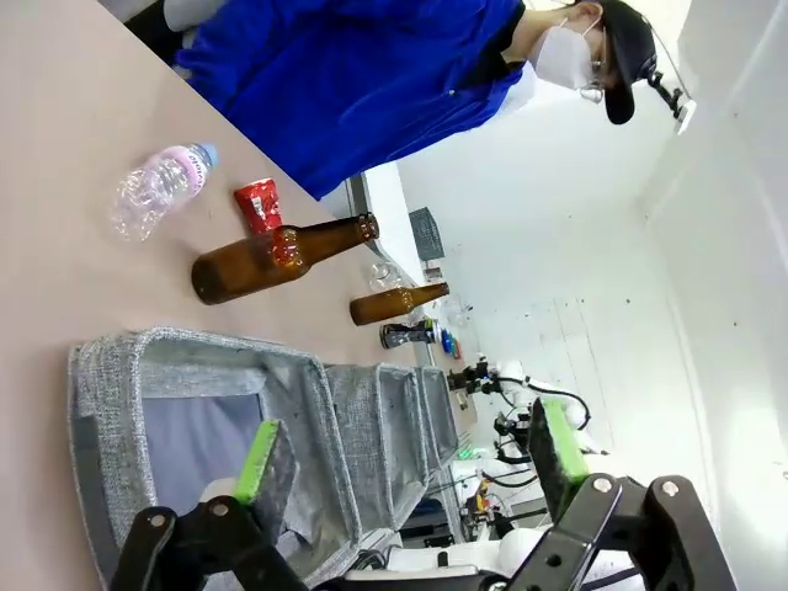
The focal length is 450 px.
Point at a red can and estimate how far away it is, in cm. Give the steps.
Position in the image: (259, 197)
Opposite edges: (243, 214), (277, 199)
Apparent span = √((277 − 243)² + (214 − 199)²) = 37 px
True span ≈ 4.7 cm
Distance = focal length × true span ÷ apparent span = 450 × 4.7 ÷ 37 = 57.2 cm
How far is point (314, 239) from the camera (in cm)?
39.7
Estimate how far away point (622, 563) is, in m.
0.75
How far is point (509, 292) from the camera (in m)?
3.63
